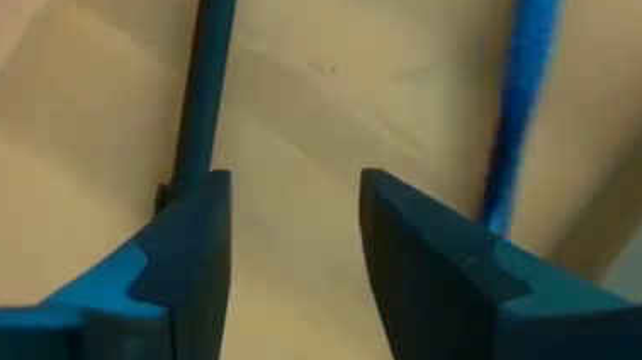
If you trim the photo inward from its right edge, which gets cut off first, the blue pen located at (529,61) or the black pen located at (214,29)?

the blue pen

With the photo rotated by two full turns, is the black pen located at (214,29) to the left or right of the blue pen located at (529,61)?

left

